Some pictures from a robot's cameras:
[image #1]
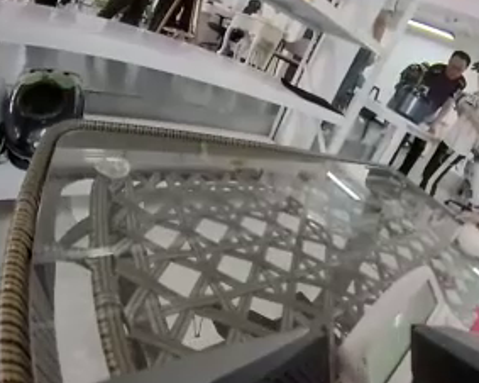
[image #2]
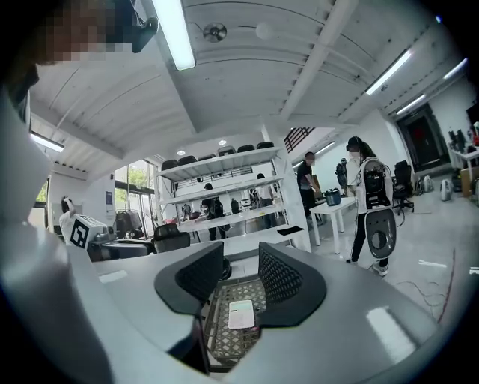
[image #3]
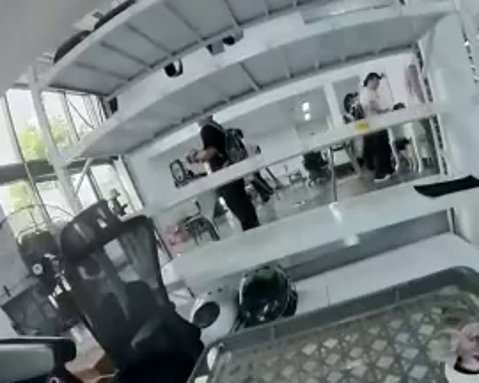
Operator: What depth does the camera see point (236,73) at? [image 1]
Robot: Close to 1.08 meters.
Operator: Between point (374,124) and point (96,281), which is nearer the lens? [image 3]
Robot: Point (374,124) is closer to the camera.
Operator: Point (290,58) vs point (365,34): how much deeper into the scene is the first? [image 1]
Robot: Depth difference is 2.25 meters.
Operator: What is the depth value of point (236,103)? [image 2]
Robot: Maybe 1.76 meters.
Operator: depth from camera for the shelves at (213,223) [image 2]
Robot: Somewhere near 1.40 meters.
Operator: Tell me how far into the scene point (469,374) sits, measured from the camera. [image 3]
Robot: Looks like 0.16 meters.
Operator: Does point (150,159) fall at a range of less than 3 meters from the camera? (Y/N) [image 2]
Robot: N
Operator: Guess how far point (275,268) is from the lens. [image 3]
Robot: Looks like 1.55 meters.
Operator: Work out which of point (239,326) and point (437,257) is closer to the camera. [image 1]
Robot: Should be point (239,326).
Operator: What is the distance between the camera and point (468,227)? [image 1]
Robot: Depth: 0.27 meters.
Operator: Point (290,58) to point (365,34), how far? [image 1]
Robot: About 2.48 meters, straight-line.
